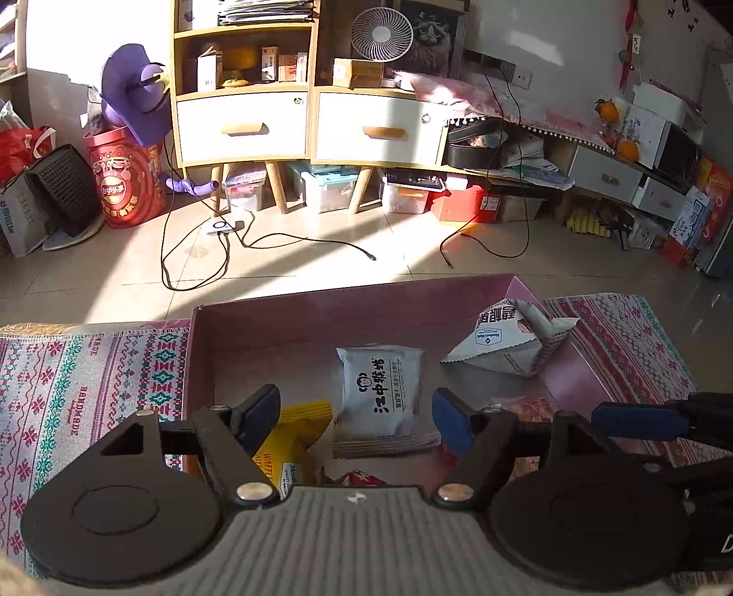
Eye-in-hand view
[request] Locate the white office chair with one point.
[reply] not found
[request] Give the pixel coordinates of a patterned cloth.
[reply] (91, 390)
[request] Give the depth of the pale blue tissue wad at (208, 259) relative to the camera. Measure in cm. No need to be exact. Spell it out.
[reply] not in view
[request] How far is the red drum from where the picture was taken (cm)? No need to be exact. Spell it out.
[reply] eighty-three centimetres
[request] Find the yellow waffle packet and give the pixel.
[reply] (293, 440)
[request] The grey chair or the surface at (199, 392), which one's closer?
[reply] not in the image
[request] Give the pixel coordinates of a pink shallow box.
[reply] (257, 321)
